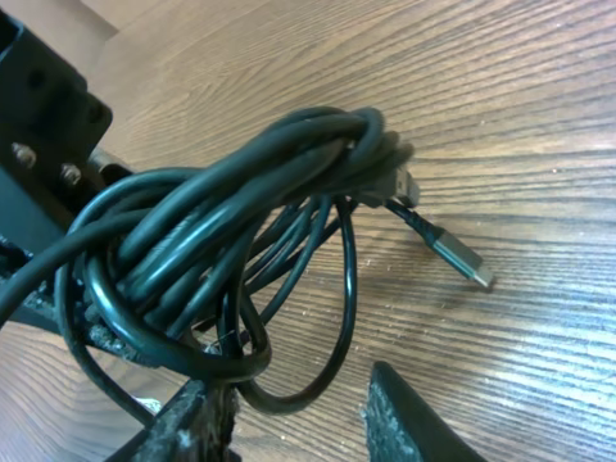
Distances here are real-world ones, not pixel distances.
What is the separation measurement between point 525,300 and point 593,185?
0.179ft

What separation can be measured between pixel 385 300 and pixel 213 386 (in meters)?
0.140

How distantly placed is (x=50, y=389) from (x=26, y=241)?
378 mm

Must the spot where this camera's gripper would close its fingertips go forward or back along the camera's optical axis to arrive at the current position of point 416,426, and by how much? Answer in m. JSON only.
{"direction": "back", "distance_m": 0.031}

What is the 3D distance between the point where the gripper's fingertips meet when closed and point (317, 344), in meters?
0.130

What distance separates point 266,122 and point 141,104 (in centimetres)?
29.3

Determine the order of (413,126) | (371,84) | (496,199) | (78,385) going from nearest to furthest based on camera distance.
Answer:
(496,199) → (413,126) → (371,84) → (78,385)

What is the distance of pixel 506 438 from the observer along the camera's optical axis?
0.153 meters

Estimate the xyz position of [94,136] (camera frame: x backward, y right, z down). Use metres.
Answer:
(-0.153, -0.079, -0.035)

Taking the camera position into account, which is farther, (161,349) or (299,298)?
(299,298)

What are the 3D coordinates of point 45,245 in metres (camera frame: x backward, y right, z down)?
(-0.099, -0.063, 0.004)

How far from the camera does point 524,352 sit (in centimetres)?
16.0

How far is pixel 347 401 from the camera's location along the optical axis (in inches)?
7.81

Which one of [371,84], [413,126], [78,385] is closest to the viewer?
[413,126]

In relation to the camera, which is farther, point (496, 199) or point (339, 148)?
point (496, 199)

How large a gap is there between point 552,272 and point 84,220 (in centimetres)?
16.5

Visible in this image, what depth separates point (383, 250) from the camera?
0.219 metres

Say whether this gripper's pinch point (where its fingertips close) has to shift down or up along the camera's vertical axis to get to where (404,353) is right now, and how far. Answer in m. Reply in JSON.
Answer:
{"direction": "down", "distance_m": 0.021}

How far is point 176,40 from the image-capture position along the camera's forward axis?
1.861 feet

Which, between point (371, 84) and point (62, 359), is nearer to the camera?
point (371, 84)

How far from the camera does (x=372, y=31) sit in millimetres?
298

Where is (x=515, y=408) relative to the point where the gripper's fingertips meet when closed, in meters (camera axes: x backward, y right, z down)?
(-0.060, 0.078, 0.032)

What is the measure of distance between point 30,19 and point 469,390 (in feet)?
2.948

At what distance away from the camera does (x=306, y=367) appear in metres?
0.220

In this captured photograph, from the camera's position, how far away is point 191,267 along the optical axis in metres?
0.086

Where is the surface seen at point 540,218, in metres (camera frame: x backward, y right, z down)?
(-0.176, 0.099, -0.005)

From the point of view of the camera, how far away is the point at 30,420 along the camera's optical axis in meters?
0.397
